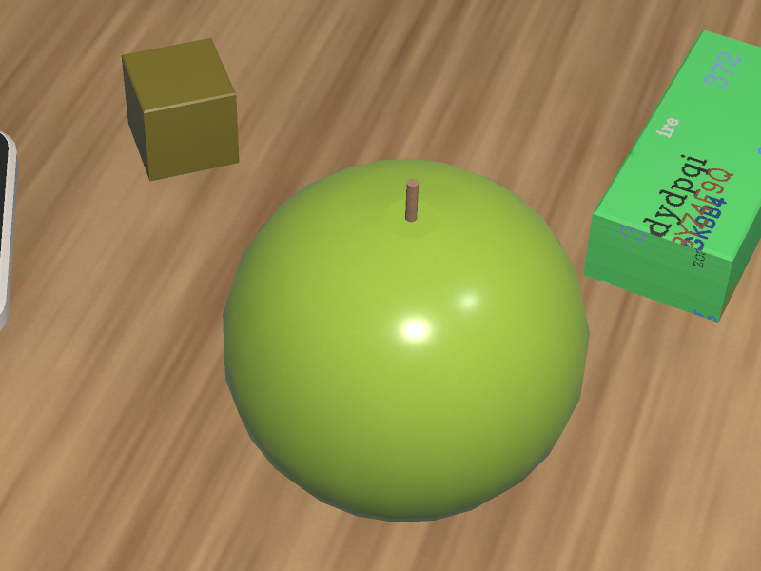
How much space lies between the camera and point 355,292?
377 mm

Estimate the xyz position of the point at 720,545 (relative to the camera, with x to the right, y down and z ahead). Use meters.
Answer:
(0.078, 0.060, 0.423)

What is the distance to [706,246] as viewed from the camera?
45.7 cm

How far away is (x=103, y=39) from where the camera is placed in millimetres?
546

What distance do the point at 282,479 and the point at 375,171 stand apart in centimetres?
8.0

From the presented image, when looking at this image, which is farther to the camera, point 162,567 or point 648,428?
point 648,428

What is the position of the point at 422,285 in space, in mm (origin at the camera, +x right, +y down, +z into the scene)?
(9, 0, 377)

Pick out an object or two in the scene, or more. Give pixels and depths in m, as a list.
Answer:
- block (181,108): 0.488 m

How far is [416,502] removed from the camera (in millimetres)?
392

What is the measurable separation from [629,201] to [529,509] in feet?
0.29

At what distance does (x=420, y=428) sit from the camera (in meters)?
0.38

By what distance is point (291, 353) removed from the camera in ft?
1.25

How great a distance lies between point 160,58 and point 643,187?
0.14 meters

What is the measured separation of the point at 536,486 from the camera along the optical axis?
0.43 m

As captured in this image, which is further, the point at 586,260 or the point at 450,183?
the point at 586,260

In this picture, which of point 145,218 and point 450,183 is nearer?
point 450,183

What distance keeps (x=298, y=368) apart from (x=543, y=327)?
0.05 meters

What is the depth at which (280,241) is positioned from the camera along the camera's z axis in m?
0.39
